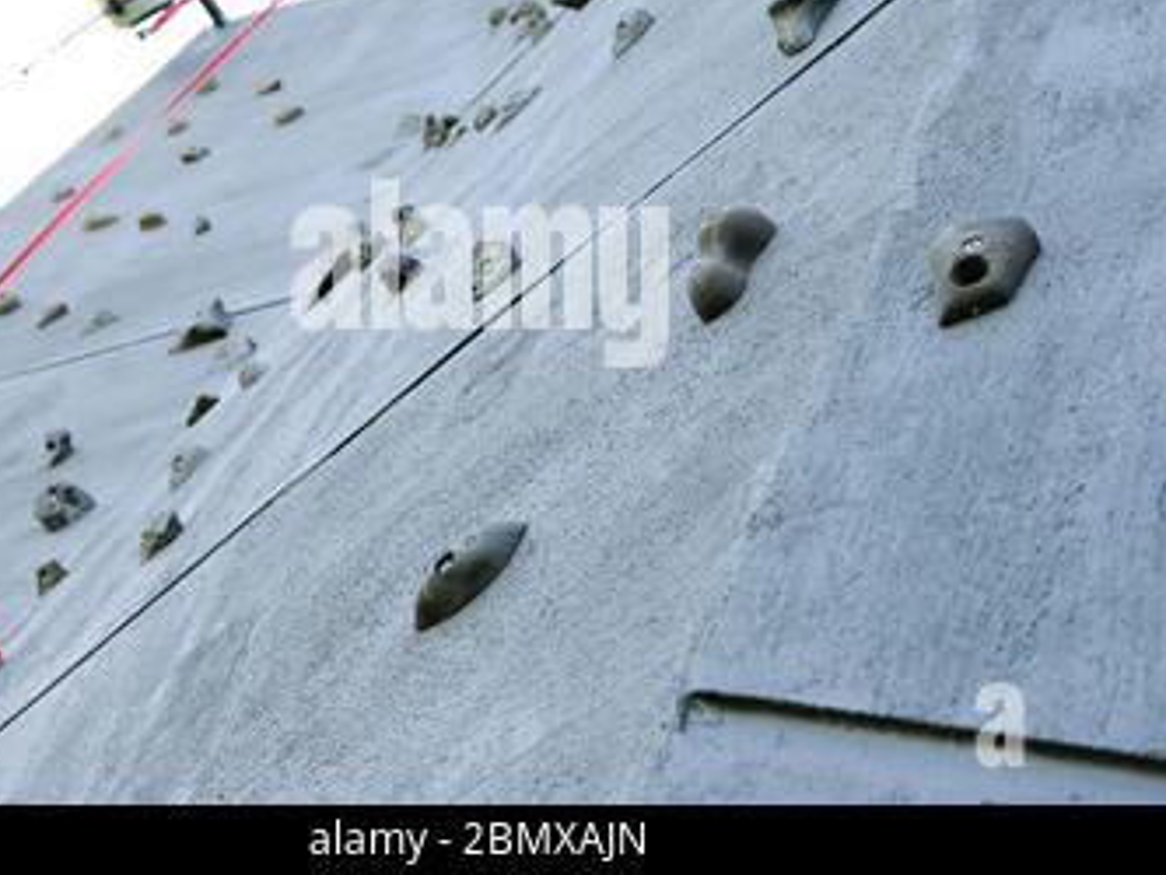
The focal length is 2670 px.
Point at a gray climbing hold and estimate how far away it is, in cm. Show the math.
Location: (726, 260)
Edge pixels: (698, 316), (751, 211)
Span in pixels = √((751 - 698)² + (316 - 211)²) = 118 px
True span ≈ 13.0 cm
Depth = focal length · true span / span in pixels = 2670 · 13.0 / 118 = 294.2 cm
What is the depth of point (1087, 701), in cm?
212.6
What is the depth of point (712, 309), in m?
2.927
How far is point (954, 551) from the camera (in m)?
2.289
